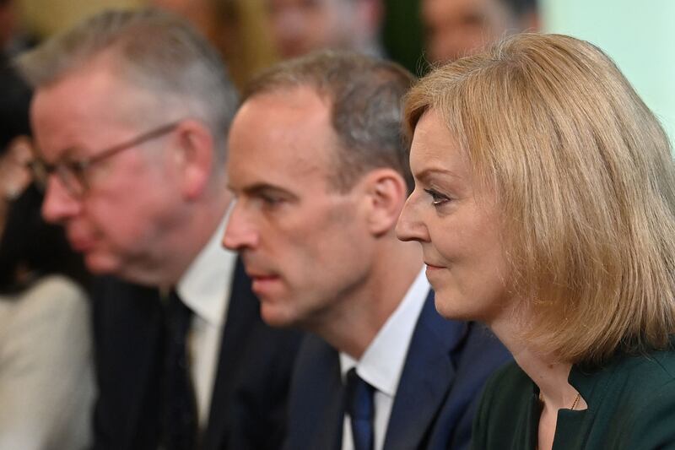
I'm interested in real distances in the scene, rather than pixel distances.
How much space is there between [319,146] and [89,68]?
1457 millimetres

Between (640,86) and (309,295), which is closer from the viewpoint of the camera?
(309,295)

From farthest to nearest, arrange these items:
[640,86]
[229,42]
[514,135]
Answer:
[229,42] → [640,86] → [514,135]

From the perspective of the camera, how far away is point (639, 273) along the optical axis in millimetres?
2566

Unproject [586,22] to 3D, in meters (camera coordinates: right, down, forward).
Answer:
(0.80, -0.65, 7.06)

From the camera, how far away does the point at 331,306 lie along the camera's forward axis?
3842 mm

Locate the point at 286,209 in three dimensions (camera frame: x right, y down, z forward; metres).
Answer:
(-0.09, -0.03, 3.86)

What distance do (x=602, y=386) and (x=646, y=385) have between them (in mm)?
94

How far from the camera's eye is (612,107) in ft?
8.56

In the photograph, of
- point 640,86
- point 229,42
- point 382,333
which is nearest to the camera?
point 382,333

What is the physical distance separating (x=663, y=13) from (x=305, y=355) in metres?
2.84

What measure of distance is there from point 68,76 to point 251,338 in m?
0.92

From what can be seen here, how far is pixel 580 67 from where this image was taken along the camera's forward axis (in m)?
2.66

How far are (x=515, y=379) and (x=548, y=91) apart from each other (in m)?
0.60

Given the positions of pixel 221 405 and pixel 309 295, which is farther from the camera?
pixel 221 405

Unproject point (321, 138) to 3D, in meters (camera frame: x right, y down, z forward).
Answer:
(-0.03, -0.15, 3.86)

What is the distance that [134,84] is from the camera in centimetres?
512

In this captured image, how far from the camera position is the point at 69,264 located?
5965mm

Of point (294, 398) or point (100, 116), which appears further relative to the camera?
point (100, 116)

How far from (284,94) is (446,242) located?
4.17ft

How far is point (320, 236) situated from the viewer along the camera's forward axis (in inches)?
150

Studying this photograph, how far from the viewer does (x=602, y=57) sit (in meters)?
2.71

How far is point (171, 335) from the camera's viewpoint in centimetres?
509
